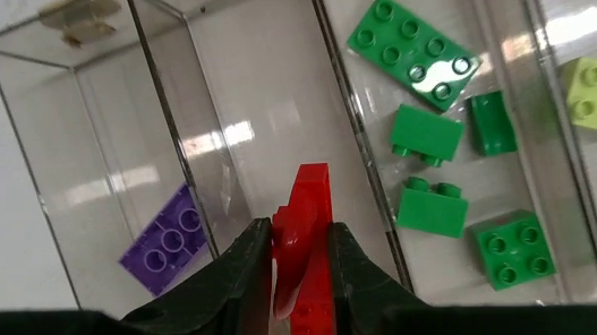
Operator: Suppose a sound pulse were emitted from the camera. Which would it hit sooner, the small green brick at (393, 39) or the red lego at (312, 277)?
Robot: the red lego
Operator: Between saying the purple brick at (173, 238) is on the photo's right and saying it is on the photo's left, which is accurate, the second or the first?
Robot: the second
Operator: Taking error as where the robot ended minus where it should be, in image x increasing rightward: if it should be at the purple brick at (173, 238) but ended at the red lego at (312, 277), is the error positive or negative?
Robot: positive
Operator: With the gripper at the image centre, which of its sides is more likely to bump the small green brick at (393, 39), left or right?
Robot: right
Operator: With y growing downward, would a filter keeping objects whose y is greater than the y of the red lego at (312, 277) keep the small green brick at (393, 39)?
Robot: no
